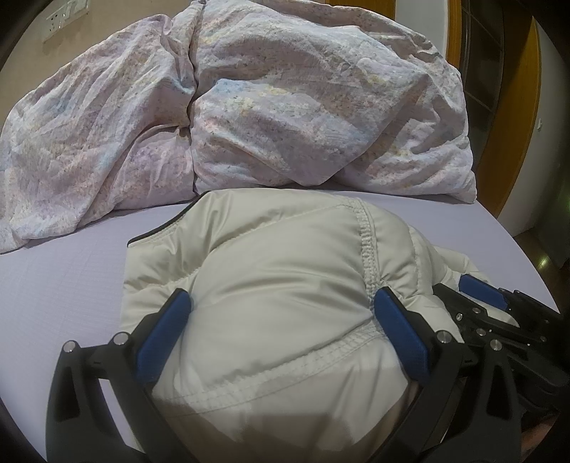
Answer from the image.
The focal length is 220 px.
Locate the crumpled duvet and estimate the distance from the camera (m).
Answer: column 249, row 114, 0.250m
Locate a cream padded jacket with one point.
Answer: column 285, row 303
